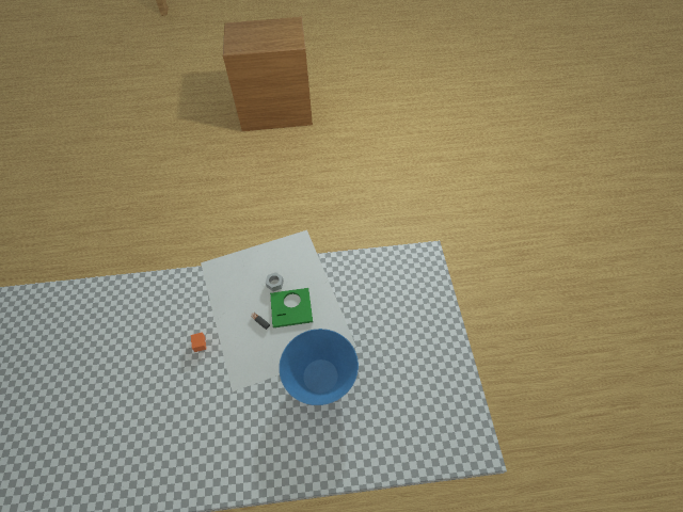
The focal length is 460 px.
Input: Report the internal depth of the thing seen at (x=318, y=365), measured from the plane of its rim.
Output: 65 mm.
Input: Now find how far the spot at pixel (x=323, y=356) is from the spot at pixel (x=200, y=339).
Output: 281 mm.
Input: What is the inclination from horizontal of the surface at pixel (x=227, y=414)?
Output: 0 degrees.
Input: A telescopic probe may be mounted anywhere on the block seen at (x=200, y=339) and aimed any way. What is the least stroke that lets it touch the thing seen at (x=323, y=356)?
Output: 193 mm.
